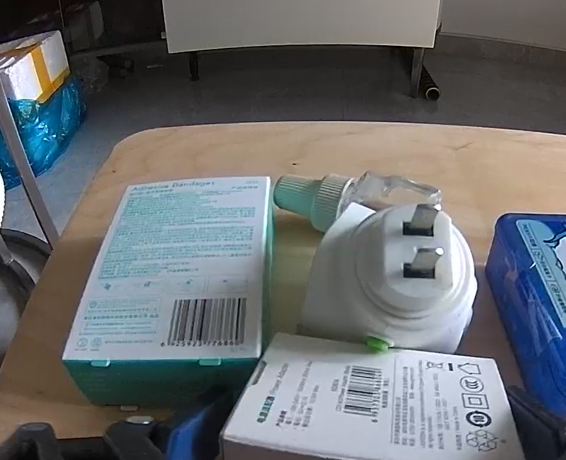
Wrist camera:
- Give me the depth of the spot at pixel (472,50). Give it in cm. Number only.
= 140.3
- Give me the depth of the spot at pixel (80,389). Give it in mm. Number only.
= 157
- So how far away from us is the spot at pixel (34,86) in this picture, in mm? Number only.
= 960
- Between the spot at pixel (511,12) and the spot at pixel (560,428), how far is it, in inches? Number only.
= 61.5
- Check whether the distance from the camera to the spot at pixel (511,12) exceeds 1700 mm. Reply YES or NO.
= NO.
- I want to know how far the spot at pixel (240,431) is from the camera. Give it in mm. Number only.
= 108
